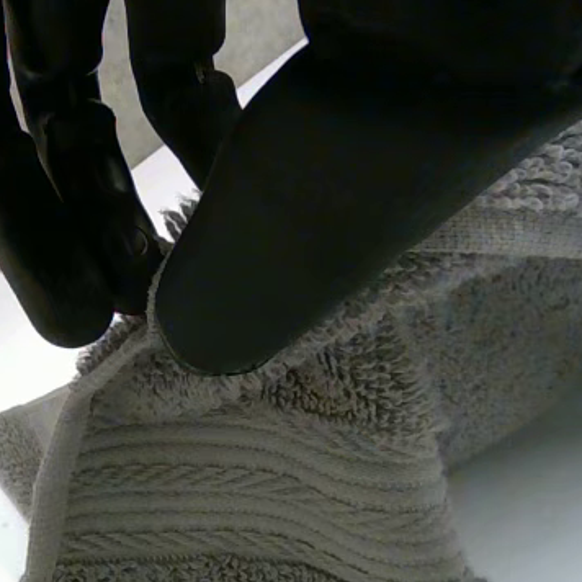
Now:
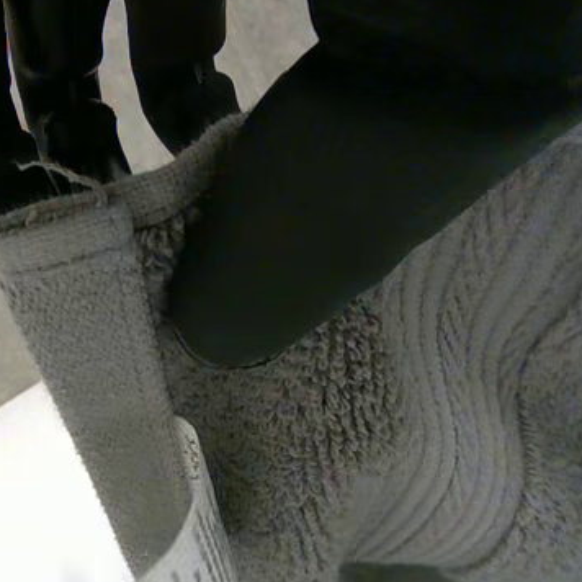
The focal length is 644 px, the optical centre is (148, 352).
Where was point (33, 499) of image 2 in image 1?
out of view
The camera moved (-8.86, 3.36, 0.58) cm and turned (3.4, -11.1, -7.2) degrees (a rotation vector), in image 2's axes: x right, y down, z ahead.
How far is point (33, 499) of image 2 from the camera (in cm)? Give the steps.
In image 1: out of view, so can't triangulate
Depth by eye ≈ 47.7 cm
